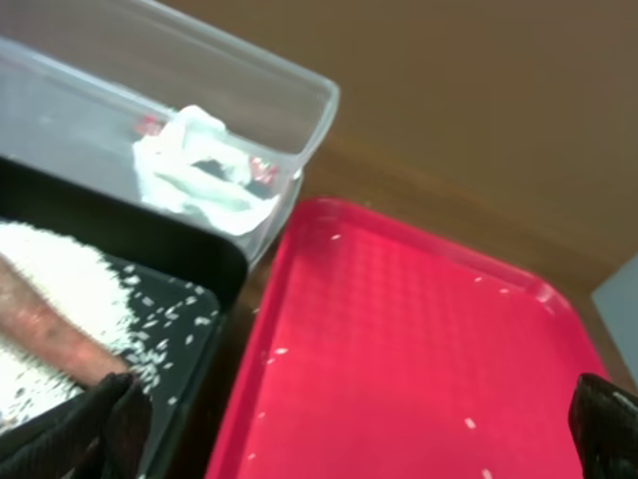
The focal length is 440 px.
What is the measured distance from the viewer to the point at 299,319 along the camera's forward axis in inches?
12.43

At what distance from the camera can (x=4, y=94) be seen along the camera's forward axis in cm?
39.2

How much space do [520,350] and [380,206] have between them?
20.3 centimetres

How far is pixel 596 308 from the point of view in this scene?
1.562 feet

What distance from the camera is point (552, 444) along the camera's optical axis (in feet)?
0.984

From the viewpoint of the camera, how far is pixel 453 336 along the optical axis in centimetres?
35.5

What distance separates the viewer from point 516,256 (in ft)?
1.640

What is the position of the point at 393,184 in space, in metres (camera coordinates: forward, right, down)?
(0.532, 0.092, -0.067)

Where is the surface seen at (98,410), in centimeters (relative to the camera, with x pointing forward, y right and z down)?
(8.2, -3.9, 3.1)

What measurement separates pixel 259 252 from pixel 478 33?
14.67 inches

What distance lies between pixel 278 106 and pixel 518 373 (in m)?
0.318

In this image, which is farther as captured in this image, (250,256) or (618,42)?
(618,42)

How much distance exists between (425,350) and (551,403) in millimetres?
112

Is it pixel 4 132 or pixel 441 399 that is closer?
pixel 441 399

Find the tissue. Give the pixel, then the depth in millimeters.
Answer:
(197, 163), 370 millimeters

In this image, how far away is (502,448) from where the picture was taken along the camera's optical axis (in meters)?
0.285

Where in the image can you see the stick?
(19, 315)

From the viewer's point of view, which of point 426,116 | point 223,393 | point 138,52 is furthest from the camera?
point 426,116

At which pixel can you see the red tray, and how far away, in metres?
(414, 350), 0.328 metres

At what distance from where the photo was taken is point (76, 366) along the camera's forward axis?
225 mm
